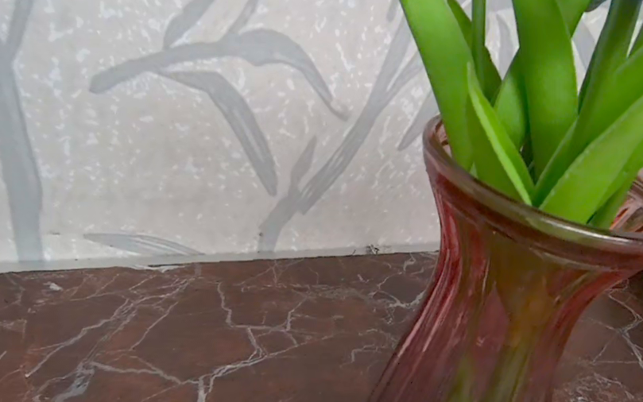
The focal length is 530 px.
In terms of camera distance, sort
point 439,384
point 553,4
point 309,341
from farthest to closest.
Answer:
point 309,341
point 439,384
point 553,4

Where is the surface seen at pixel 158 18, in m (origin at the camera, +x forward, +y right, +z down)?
(0.444, -0.120, -0.123)

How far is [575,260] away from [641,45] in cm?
5.7

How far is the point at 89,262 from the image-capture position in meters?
0.486

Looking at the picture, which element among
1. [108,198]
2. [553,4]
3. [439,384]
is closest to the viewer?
[553,4]

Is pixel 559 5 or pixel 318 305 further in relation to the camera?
pixel 318 305

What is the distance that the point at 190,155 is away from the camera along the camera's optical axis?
0.493 metres

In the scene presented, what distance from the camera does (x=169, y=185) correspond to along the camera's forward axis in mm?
499

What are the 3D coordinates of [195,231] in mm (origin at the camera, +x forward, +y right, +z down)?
(523, -117, 31)

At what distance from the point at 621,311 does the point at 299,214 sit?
347 millimetres

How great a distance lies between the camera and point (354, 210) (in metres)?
0.573

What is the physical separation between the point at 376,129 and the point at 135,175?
0.743 feet

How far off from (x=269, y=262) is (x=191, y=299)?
0.293ft

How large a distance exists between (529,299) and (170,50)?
0.360 metres

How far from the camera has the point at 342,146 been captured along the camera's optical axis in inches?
21.25

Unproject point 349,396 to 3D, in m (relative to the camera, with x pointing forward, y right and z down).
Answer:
(0.372, 0.021, 0.134)

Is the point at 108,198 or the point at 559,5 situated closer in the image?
the point at 559,5

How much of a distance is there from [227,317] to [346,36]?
9.81 inches

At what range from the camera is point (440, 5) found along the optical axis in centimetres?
19.3

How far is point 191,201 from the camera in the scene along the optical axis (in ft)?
1.672

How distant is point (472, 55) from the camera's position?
197mm

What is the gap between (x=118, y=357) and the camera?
1.226 feet

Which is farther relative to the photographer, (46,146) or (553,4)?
(46,146)
